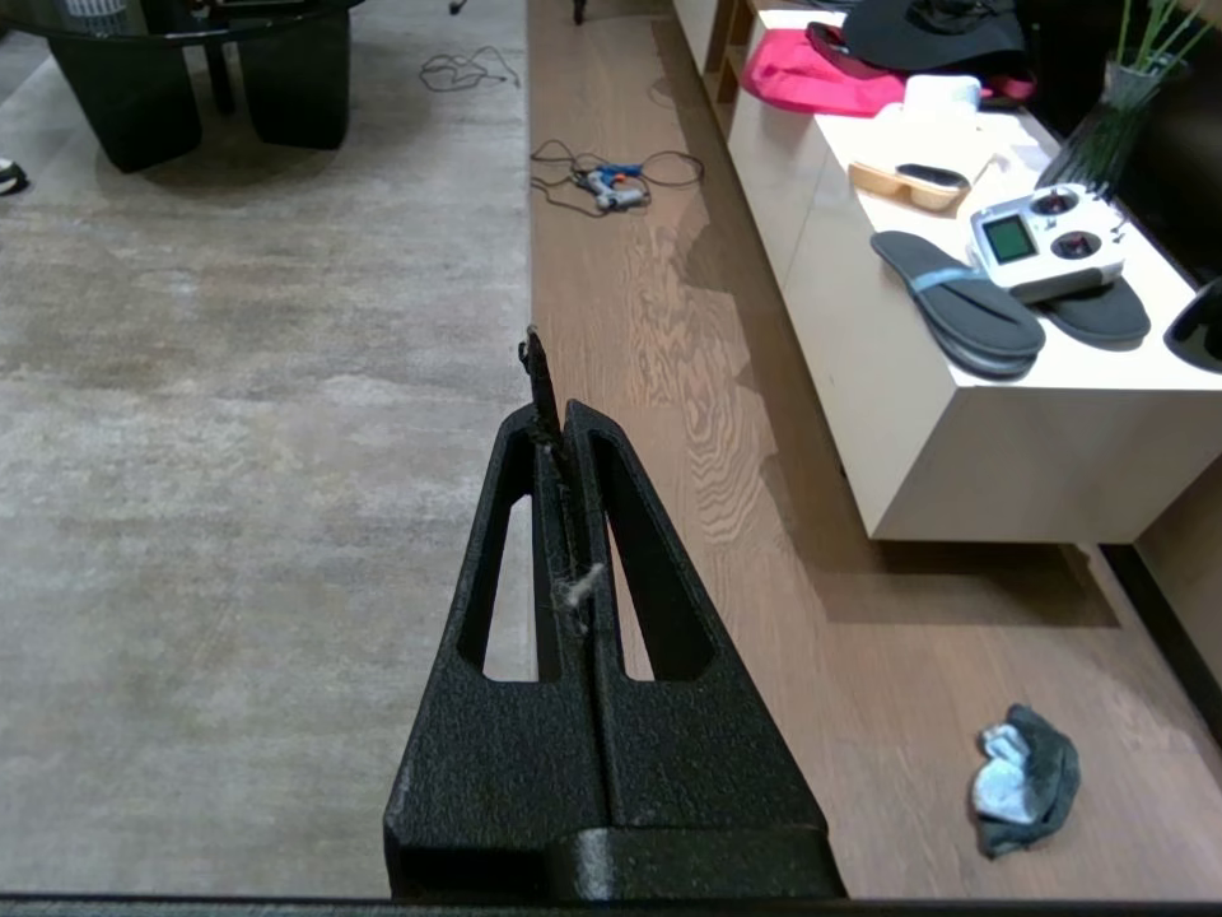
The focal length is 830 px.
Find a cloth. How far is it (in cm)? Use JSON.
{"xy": [1025, 781], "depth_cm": 100.5}
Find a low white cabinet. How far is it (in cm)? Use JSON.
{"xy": [1021, 447], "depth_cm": 101.8}
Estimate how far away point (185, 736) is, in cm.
107.0
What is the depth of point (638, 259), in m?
1.800
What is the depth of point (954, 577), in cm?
124.8
